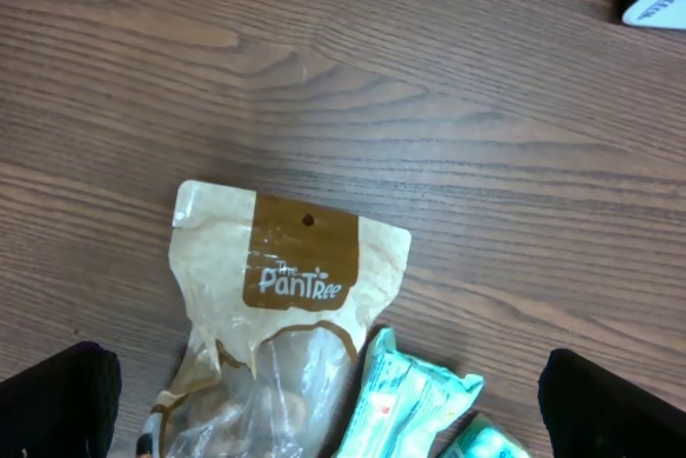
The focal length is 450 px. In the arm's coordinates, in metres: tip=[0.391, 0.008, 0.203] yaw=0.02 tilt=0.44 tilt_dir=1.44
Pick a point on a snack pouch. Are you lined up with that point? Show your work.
Snack pouch: at (288, 265)
Going straight down, the gripper lands at: (302, 265)
Gap right in the image ≈ -0.008 m
Gap up in the image ≈ 0.000 m
Image right, in the arm's axes = (cos(yaw), sin(yaw)) = (cos(0.02), sin(0.02)) = (1.000, 0.020)
Image up, in the arm's axes = (-sin(yaw), cos(yaw)) = (-0.020, 1.000)
Move = gap right × image right + gap up × image up = -0.008 × (1.000, 0.020) + 0.000 × (-0.020, 1.000) = (-0.008, 0.000) m
Goal = tip + move = (0.391, 0.008) + (-0.008, 0.000) = (0.383, 0.008) m
Length of the move = √((-0.008)² + 0.000²) = 0.008 m
Lined up (within 0.02 m)? 0.008 < 0.02, so yes
